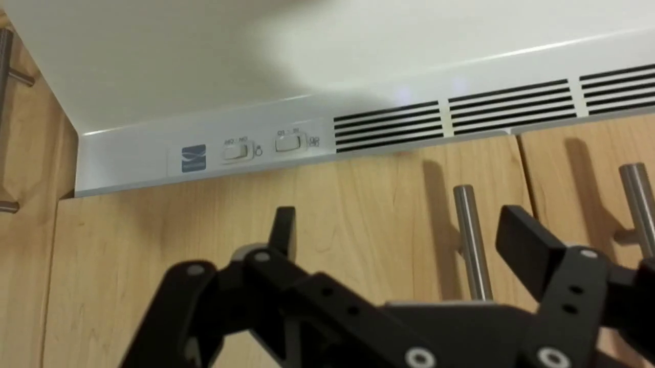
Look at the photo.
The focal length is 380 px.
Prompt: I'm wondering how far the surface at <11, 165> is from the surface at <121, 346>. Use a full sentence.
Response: From the surface at <121, 346> to the surface at <11, 165> it is 21.6 centimetres.

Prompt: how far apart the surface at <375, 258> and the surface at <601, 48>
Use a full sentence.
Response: The actual distance between the surface at <375, 258> and the surface at <601, 48> is close to 21.3 centimetres.

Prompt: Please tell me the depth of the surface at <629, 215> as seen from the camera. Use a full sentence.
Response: Seen from the camera, the surface at <629, 215> lies at a depth of 22.8 centimetres.

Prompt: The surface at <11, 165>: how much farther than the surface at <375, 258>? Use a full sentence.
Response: The front-to-back separation from the surface at <375, 258> back to the surface at <11, 165> is 10.4 centimetres.

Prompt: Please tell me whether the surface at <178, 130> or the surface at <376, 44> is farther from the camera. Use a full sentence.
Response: In terms of distance to the camera, between the surface at <178, 130> and the surface at <376, 44> the larger belongs to the surface at <178, 130>.

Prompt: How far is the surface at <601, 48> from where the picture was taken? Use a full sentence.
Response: The scene depth at the surface at <601, 48> is 25.9 centimetres.

